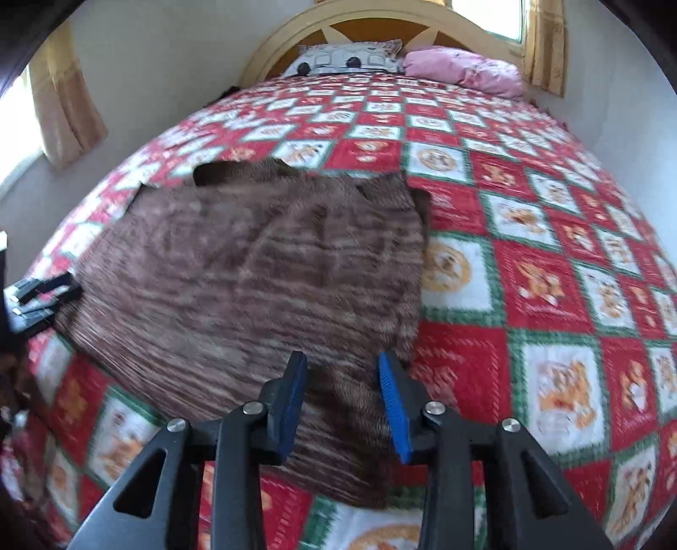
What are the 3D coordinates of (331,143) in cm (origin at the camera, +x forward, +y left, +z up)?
(32.9, 1.3, 21.1)

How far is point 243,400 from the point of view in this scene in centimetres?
12.4

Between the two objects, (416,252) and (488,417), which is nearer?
(488,417)

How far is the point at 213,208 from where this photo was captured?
0.749 feet

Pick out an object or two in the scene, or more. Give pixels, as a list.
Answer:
- arched cream headboard (381, 25)
- tan curtain (543, 46)
- pink pillow (460, 70)
- grey patterned pillow (350, 57)

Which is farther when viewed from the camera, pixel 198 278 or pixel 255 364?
pixel 198 278

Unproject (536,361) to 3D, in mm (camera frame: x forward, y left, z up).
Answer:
(123, -121, -44)

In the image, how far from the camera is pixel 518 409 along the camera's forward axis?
0.11m

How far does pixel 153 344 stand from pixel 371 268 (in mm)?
168

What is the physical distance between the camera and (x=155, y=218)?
9.61 inches

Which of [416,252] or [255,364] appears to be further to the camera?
[416,252]

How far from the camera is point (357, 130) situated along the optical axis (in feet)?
1.20

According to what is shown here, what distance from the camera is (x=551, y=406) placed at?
103 mm

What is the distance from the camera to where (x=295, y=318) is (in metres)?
0.15

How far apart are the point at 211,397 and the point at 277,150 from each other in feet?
1.09

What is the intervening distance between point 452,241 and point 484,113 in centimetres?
56.1

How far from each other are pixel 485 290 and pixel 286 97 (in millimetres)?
786

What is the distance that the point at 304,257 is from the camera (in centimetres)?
18.3
